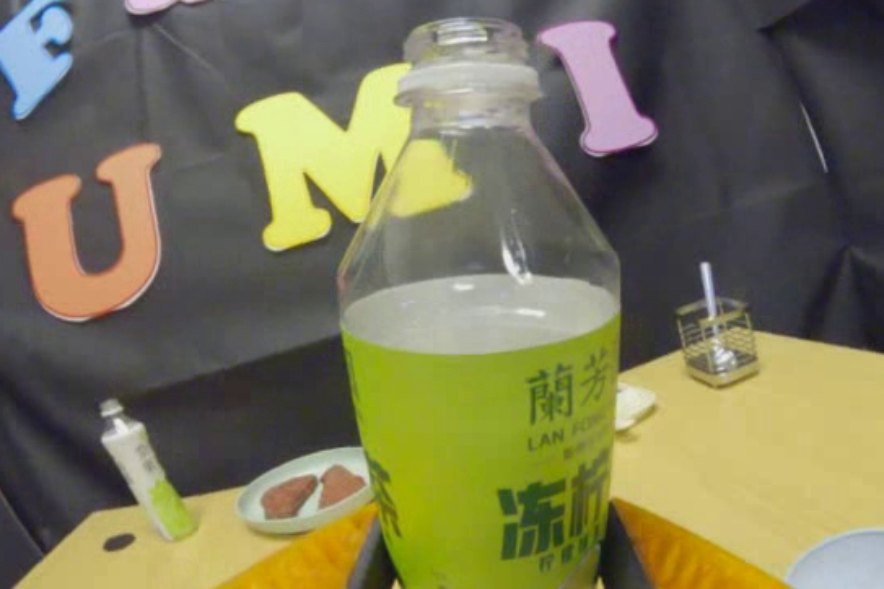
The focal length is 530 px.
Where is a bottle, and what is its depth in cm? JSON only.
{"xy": [481, 275], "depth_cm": 9.7}
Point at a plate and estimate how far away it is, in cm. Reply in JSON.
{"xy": [344, 458], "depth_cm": 64.8}
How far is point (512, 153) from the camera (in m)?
0.11
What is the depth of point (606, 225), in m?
0.82
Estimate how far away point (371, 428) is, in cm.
10.7
